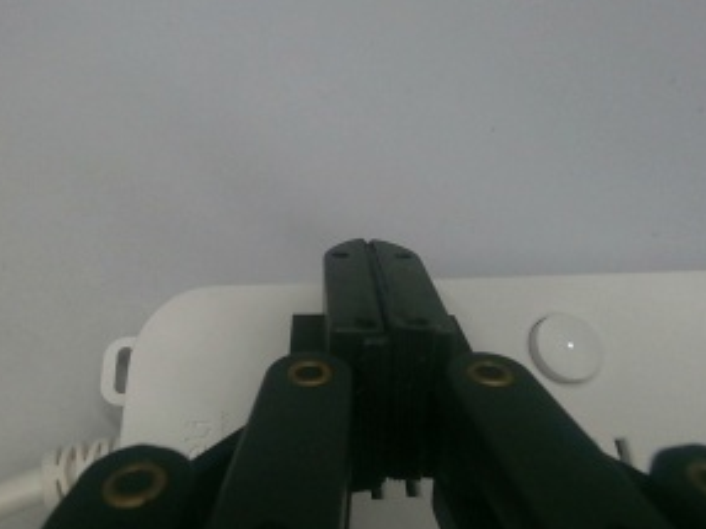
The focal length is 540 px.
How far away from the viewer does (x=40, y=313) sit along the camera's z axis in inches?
5.96

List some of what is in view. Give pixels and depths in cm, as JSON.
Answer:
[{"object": "strip", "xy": [648, 311], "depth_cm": 13.0}]

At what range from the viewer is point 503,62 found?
0.694 feet

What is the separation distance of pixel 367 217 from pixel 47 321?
0.10 meters

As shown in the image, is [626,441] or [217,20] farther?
[217,20]

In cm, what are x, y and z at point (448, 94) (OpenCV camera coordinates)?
(3.6, -6.4, 20.3)

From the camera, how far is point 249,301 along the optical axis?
0.12 metres

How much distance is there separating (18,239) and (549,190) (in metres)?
0.18

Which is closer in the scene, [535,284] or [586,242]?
[535,284]

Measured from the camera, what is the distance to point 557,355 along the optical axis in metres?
0.12

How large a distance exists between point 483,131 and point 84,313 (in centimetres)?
14.9

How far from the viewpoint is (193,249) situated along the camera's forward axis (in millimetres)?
167

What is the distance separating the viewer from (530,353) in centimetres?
11.9

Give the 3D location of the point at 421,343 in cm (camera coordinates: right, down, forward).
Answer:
(1.0, 1.1, 7.8)

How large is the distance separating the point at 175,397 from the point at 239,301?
28 mm

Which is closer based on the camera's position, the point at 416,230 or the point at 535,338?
the point at 535,338

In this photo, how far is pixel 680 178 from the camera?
0.20 m

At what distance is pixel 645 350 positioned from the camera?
0.402 feet
